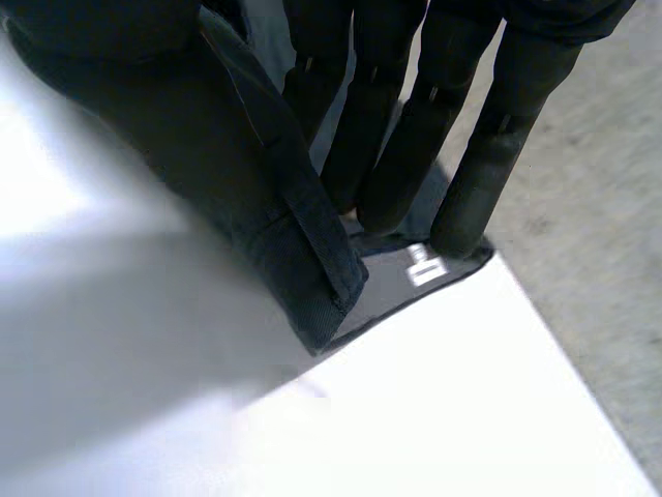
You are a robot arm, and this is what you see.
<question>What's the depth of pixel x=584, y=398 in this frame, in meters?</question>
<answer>Pixel x=584, y=398 sits 0.535 meters from the camera.</answer>
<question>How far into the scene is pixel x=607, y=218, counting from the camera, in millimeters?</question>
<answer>The distance between the lens and pixel x=607, y=218 is 521 millimeters.</answer>
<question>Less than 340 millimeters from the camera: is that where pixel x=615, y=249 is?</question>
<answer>nope</answer>
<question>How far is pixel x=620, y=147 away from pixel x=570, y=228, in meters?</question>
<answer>The straight-line distance between pixel x=620, y=147 and pixel x=570, y=228 is 0.114 meters.</answer>
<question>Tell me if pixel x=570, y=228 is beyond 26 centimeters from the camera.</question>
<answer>yep</answer>
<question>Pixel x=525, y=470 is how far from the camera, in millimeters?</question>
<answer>In camera coordinates, pixel x=525, y=470 has a depth of 338 millimeters.</answer>
